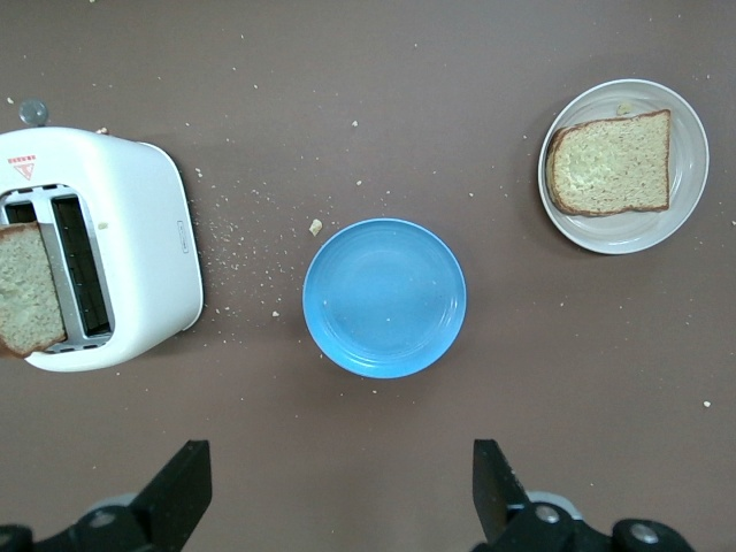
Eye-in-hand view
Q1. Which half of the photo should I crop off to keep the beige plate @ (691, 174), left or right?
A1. left

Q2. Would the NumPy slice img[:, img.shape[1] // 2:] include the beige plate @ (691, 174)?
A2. yes

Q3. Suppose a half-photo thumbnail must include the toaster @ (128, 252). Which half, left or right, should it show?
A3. left

